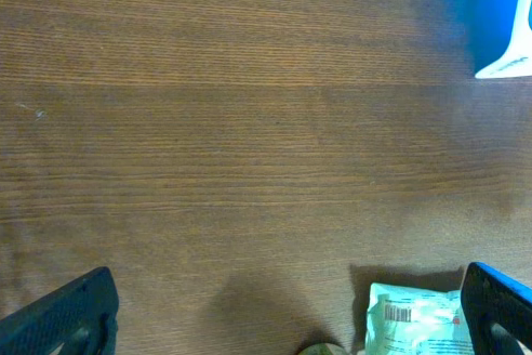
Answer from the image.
What's the approach distance from the fingertips to the white packet in m? Tell me briefly. -> Looks like 0.142 m.
What's the left-right separation from the fingertips to the white packet in m? Tell me briefly. -> Around 0.110 m to the right.
How far do you have to raise or lower the gripper, in its own frame, to point straight at the white packet in m? Tell me briefly. -> Offset is 0.190 m down.
